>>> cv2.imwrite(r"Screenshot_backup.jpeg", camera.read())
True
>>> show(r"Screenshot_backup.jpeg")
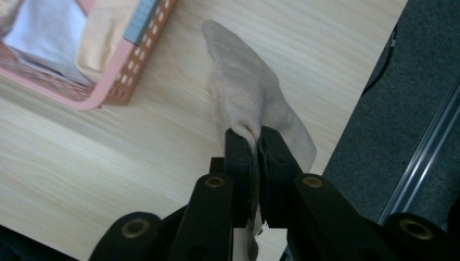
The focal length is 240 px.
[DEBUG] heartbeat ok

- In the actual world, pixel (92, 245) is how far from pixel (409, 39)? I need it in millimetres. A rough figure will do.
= 1235
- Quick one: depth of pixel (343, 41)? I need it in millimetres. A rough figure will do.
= 274
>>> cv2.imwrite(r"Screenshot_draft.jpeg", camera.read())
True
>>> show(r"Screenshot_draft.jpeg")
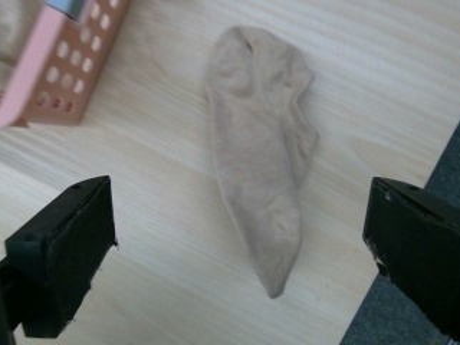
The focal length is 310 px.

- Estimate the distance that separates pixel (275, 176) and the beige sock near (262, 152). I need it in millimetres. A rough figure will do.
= 18
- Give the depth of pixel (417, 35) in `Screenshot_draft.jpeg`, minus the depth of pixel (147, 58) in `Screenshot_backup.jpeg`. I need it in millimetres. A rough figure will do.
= -47
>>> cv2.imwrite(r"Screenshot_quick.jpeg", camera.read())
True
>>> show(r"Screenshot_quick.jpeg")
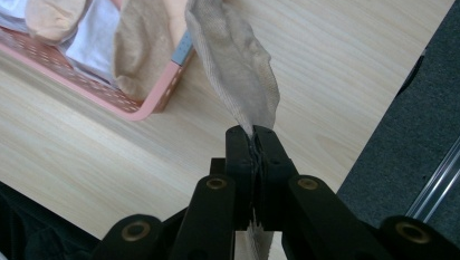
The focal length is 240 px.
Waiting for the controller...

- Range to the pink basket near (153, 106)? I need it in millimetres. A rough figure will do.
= 216
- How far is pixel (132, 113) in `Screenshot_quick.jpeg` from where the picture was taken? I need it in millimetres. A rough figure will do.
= 218
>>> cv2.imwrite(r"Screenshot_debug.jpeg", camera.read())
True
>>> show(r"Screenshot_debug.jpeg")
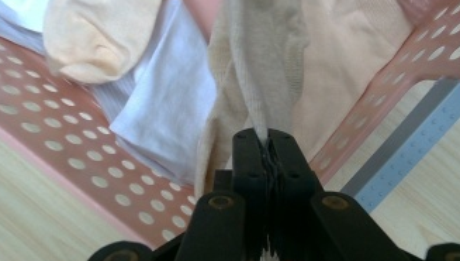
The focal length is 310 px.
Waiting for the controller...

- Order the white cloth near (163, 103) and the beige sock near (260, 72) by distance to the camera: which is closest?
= beige sock
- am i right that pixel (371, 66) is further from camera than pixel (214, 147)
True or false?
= true
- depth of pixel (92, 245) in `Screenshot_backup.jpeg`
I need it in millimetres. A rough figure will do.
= 267
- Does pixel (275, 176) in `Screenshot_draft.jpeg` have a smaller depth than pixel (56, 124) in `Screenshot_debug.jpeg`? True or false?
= false
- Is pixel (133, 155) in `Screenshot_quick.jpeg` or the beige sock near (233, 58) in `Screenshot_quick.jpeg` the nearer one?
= beige sock near (233, 58) in `Screenshot_quick.jpeg`
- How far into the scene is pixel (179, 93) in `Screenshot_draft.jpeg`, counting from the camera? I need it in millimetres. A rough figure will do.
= 218
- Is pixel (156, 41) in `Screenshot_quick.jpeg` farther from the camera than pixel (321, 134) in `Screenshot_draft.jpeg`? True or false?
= true
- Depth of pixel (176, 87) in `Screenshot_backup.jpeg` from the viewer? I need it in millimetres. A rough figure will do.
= 267
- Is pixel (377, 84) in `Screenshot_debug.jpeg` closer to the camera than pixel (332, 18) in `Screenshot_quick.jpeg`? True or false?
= true
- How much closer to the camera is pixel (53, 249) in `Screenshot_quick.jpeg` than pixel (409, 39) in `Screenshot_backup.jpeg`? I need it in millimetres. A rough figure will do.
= 646
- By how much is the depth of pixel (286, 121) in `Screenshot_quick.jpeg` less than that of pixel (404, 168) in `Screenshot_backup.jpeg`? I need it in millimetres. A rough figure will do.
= 681
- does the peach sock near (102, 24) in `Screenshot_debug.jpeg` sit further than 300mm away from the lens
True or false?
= false
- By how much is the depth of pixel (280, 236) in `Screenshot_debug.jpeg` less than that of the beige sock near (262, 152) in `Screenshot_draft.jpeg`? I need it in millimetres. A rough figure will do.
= 134
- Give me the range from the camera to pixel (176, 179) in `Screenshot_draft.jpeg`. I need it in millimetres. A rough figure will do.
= 221
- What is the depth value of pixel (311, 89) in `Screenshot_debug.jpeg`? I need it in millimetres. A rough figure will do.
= 200
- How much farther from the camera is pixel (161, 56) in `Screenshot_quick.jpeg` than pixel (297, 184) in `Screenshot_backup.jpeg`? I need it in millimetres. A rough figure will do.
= 205
